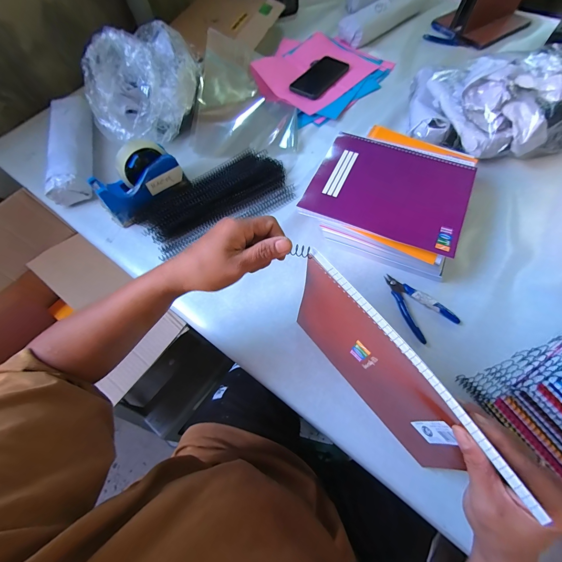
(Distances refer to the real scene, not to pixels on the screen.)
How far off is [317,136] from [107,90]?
43.8cm

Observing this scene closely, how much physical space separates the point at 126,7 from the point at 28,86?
0.37 meters

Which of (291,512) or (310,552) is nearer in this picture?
(310,552)

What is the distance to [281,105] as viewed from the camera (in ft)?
2.23

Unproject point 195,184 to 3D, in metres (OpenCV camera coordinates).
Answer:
(-0.170, -0.193, 0.540)

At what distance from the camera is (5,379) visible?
248 mm

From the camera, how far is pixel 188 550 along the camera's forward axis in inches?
7.95

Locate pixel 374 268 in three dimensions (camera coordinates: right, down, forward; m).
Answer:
(0.161, -0.022, 0.465)

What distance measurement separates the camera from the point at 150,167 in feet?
1.63

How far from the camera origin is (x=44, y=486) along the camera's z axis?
18.6 cm

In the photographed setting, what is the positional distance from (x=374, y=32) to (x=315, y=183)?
0.61 meters

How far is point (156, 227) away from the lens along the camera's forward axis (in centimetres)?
49.6

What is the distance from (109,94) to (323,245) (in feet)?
1.72

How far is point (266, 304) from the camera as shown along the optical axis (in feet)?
1.49

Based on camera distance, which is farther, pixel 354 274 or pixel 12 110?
pixel 12 110

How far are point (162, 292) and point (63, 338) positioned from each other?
121 millimetres

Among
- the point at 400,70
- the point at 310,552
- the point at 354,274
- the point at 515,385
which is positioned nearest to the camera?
the point at 310,552

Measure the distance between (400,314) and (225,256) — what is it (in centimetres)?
31.0

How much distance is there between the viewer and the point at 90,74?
0.51m

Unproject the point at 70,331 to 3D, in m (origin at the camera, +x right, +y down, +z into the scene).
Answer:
(-0.217, 0.052, 0.278)

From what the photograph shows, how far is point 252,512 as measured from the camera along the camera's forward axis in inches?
10.55

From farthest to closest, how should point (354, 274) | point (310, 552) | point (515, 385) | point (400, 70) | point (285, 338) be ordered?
point (400, 70) > point (354, 274) > point (285, 338) > point (515, 385) > point (310, 552)

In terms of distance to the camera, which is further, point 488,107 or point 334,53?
point 334,53
